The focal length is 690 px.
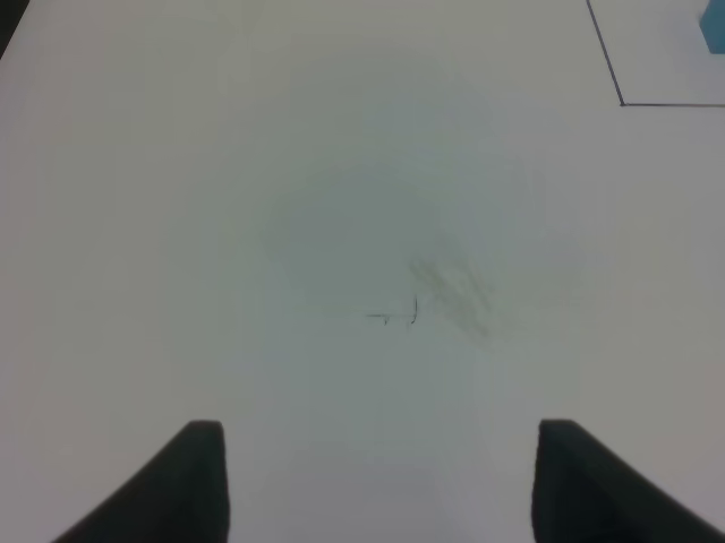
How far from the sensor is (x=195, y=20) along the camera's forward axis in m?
0.587

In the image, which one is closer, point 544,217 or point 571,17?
point 544,217

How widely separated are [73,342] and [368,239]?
188 mm

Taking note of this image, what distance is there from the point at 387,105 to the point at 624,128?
0.584ft

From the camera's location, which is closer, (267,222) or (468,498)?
(468,498)

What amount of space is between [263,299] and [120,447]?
0.375ft

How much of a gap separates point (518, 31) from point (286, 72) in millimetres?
206

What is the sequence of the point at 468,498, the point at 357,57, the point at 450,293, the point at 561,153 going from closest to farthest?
1. the point at 468,498
2. the point at 450,293
3. the point at 561,153
4. the point at 357,57

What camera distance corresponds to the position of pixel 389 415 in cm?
37.2

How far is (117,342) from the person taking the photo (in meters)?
0.399

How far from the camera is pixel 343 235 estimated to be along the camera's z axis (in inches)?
17.72

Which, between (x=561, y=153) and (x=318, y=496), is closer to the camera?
(x=318, y=496)

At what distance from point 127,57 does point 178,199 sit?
0.536 feet

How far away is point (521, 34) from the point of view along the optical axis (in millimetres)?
593

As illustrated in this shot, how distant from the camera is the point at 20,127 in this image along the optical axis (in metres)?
0.503

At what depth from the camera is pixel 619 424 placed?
1.213ft

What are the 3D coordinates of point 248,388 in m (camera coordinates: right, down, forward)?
(-0.062, 0.067, 0.381)

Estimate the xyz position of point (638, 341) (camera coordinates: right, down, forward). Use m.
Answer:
(0.160, 0.043, 0.403)

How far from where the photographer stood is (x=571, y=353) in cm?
39.7

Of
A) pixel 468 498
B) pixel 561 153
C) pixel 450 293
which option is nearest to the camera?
pixel 468 498

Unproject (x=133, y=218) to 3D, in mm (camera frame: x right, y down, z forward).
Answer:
(-150, -32, 456)

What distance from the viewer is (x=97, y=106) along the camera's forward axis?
1.695ft

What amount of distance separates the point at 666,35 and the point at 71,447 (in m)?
0.556
